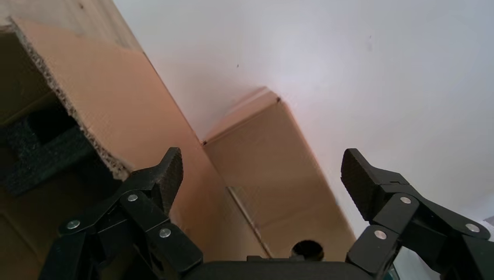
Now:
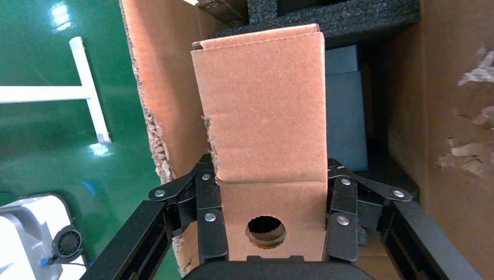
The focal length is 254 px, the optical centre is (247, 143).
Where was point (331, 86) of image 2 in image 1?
hidden
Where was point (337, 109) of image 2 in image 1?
hidden
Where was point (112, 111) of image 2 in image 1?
out of view
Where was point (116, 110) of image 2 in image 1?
out of view
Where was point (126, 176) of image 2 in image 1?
out of view
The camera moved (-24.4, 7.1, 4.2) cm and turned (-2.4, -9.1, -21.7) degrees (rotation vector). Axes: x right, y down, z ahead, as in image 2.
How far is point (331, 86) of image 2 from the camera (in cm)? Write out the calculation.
In image 1: hidden, so can't triangulate
Depth ≈ 41.1 cm
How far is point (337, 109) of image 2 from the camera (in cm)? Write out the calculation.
In image 1: hidden, so can't triangulate
Depth ≈ 41.9 cm
